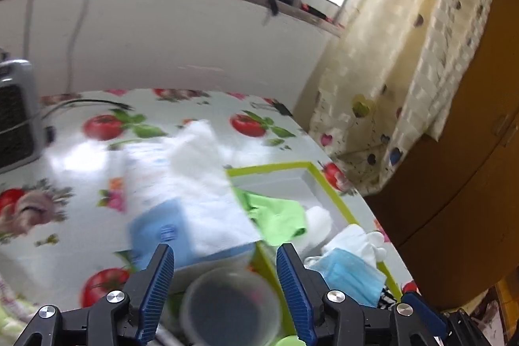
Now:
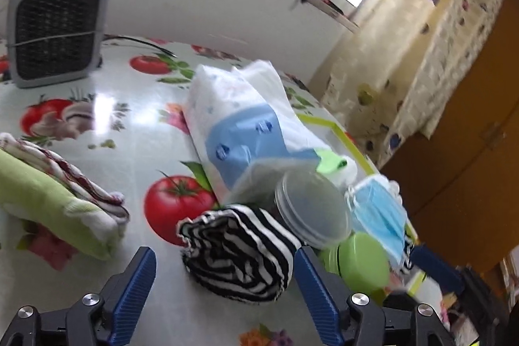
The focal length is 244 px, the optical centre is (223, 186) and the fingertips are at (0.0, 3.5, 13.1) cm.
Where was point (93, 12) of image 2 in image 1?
[20, 104]
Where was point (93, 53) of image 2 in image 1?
[35, 139]
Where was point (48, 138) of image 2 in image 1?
[6, 235]
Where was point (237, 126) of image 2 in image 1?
[145, 229]
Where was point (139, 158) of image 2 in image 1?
[78, 252]
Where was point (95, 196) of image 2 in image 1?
[21, 317]
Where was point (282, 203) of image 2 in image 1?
[185, 318]
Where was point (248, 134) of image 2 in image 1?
[153, 241]
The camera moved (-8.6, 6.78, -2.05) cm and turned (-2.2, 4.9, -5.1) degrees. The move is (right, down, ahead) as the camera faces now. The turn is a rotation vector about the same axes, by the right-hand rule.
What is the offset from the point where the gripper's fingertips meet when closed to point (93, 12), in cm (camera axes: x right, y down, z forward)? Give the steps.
Match in image 1: (20, 104)
Lens distortion: too large to triangulate
Estimated depth ≈ 18.0 cm
Right of the camera ≈ -13.6 cm
Down from the camera ≈ -18.2 cm
Offset = (right, down, depth) - fingertips = (-13.6, -18.2, 18.0) - (0.0, 3.5, 13.1) = (-13.6, -21.7, 4.9) cm
Between the fingers? no
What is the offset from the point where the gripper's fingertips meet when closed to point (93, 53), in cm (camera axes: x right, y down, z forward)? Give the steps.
Match in image 1: (35, 139)
Lens distortion: too large to triangulate
Estimated depth ≈ 22.0 cm
Right of the camera ≈ -14.8 cm
Down from the camera ≈ -15.2 cm
Offset = (right, down, depth) - fingertips = (-14.8, -15.2, 22.0) - (0.0, 3.5, 13.1) = (-14.8, -18.7, 8.9) cm
Between the fingers? no
